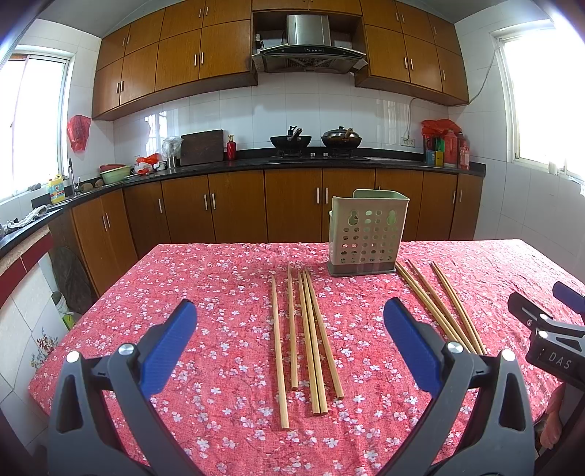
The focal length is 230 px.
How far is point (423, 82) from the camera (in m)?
1.308
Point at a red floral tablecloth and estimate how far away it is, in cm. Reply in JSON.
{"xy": [219, 278], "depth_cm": 38.6}
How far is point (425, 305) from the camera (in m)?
0.293
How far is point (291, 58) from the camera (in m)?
1.285
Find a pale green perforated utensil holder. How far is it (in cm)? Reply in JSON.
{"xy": [368, 231], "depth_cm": 35.6}
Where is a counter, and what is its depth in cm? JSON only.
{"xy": [293, 161], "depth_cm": 140.9}
